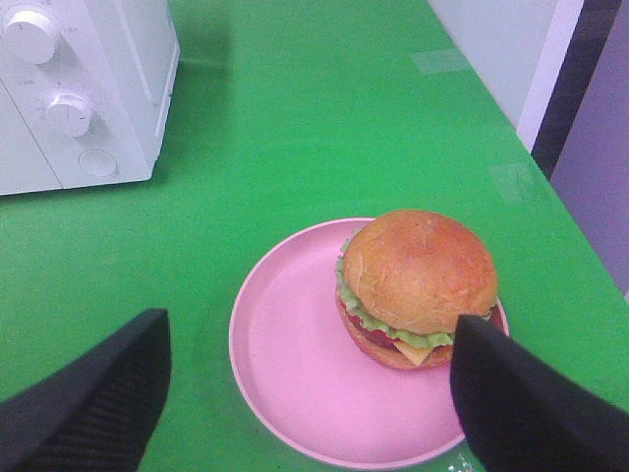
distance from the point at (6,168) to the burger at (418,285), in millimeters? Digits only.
416

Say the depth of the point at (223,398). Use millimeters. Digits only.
372

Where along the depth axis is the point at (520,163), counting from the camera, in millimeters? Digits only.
505

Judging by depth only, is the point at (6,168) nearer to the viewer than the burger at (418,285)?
no

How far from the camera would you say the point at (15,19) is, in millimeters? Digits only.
377

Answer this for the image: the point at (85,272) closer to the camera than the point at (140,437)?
no

